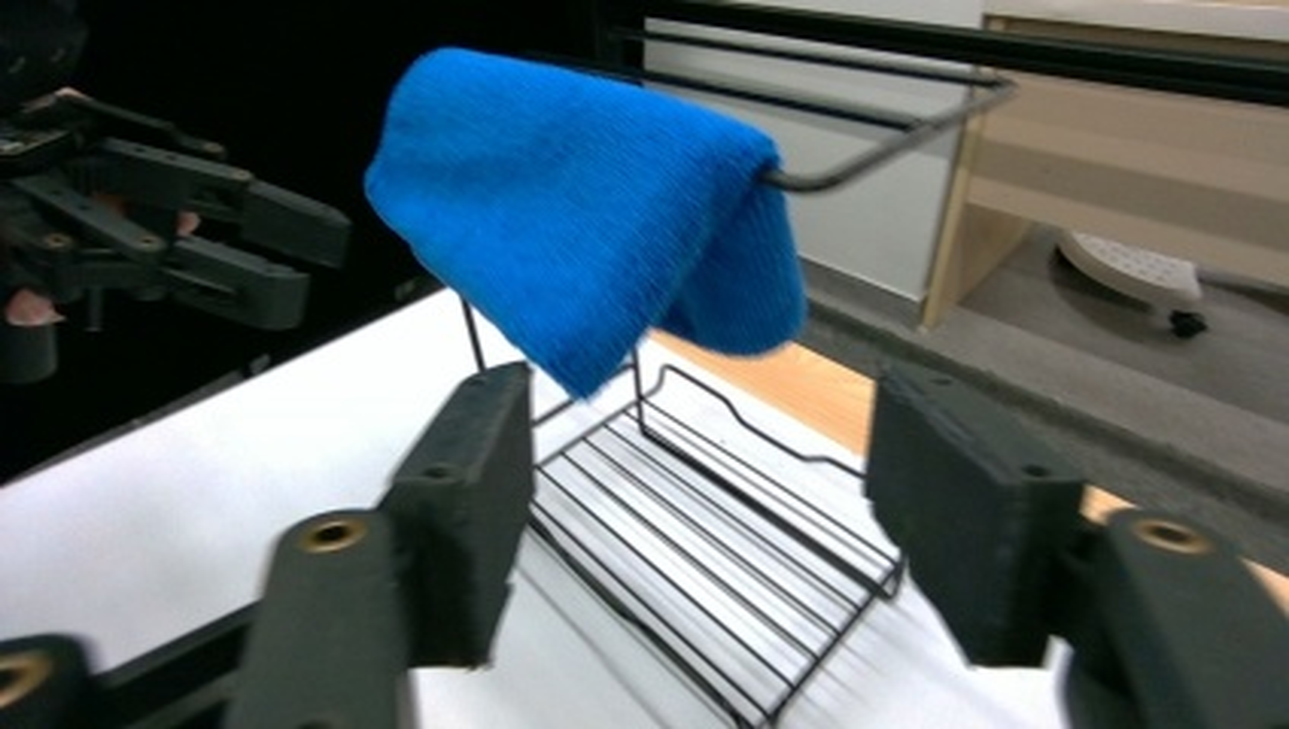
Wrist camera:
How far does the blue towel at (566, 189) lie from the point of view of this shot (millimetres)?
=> 170 millimetres
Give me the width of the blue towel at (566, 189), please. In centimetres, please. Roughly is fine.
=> 7 centimetres
